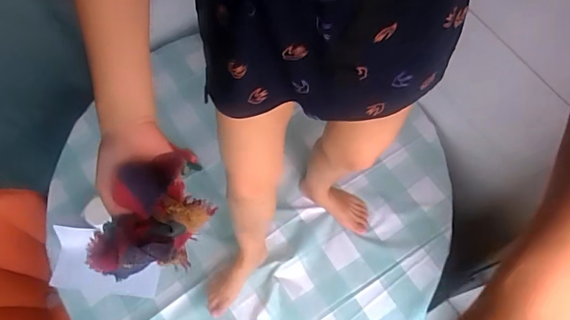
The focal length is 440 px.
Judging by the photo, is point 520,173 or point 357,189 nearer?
point 520,173

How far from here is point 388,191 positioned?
1225 mm

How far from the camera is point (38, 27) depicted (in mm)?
2171

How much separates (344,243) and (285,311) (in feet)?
0.76

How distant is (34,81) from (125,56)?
6.610 ft

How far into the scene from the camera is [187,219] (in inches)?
16.28

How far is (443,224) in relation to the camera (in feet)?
3.85

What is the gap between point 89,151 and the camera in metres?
1.34

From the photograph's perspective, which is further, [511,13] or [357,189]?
[357,189]

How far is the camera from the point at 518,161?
3.559 ft

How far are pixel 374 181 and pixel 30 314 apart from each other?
1.13m

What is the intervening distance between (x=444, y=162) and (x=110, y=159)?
3.292 ft

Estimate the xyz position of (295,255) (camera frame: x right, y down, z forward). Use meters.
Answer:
(0.027, 0.249, 1.162)

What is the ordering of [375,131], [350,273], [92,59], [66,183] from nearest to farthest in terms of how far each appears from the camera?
[92,59]
[375,131]
[350,273]
[66,183]

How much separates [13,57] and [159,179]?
209.8cm

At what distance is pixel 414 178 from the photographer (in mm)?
1229

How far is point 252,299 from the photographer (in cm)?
113.5

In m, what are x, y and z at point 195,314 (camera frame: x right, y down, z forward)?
(-0.228, 0.395, 1.134)

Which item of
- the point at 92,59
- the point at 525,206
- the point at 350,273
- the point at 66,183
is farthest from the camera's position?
the point at 66,183

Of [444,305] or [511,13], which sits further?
[444,305]

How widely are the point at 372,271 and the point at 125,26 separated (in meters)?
0.91

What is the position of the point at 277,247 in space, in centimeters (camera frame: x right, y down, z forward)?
(-2.0, 23.1, 117.6)

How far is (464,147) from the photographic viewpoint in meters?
1.20
